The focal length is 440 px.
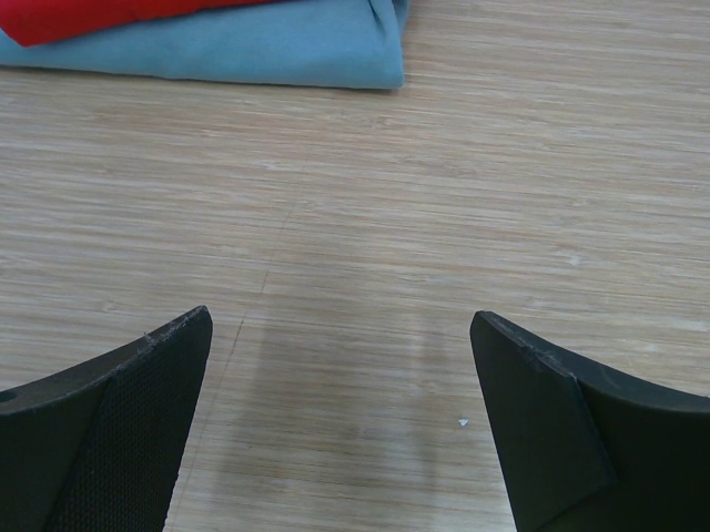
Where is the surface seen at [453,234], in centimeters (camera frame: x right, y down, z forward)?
(4.8, -1.7, 21.6)

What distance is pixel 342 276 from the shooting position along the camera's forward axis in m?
0.21

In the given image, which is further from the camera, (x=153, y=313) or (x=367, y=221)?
(x=367, y=221)

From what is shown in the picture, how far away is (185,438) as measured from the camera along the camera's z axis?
0.13 meters

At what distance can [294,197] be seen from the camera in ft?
0.73

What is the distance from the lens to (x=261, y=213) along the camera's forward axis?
0.721 feet

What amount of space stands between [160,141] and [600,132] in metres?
0.25

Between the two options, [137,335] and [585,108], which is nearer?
[137,335]

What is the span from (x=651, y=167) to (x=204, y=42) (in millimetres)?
252

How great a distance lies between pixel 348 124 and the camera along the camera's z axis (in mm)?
244

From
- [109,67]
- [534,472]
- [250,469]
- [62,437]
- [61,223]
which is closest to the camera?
[62,437]

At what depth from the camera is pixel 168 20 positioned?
23.2 centimetres

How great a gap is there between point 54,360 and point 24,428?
0.15 m

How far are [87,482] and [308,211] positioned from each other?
16.0 cm

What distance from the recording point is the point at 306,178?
22.9 centimetres

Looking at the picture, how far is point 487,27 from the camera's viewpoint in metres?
0.28

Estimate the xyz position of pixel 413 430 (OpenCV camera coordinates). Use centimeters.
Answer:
(2.4, 6.7, 17.9)
